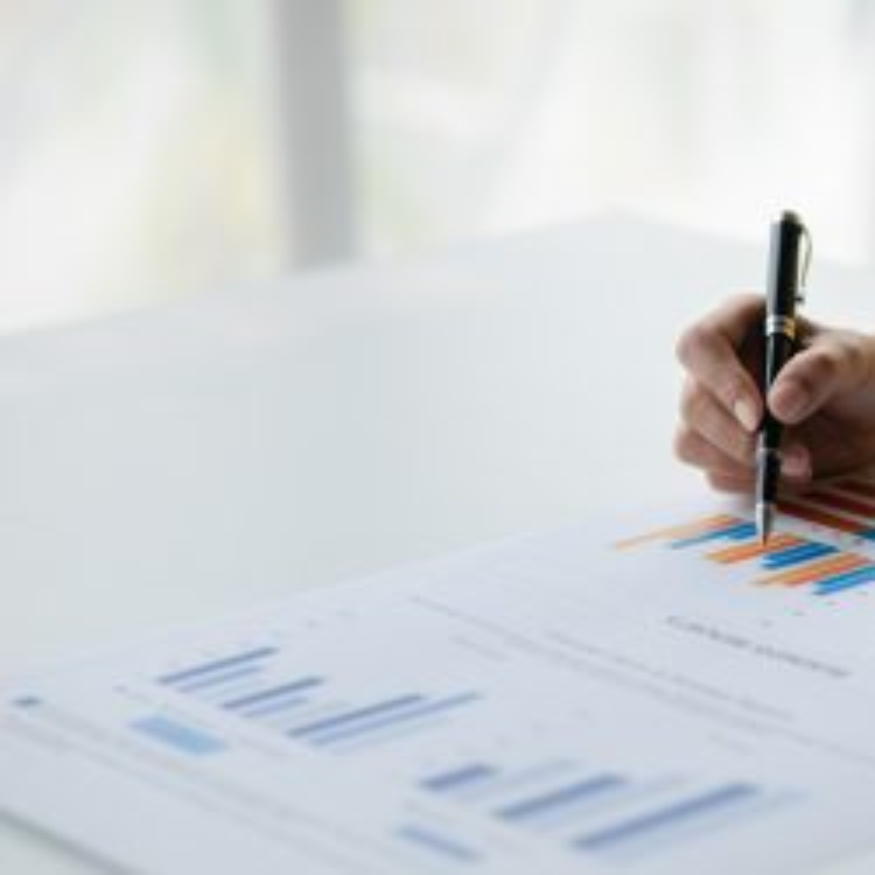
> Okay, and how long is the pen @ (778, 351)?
0.4 ft
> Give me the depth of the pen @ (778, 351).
5.7 ft
